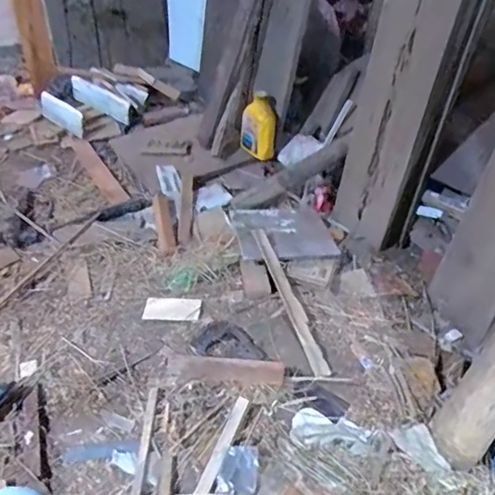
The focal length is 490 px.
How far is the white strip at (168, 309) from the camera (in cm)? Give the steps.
Opposite edges: (144, 308), (201, 310)
Physical span: about 12.8 cm
Span in the image = sqrt((201 - 144)^2 + (310 - 308)^2) = 57 px
Depth = focal length * physical span / span in the image = 490 * 12.8 / 57 = 110.0 cm
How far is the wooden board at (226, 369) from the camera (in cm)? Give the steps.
Opposite edges: (167, 366), (285, 374)
Physical span: about 22.9 cm
Span in the image = sqrt((285 - 167)^2 + (374 - 366)^2) = 118 px
Depth = focal length * physical span / span in the image = 490 * 22.9 / 118 = 95.1 cm
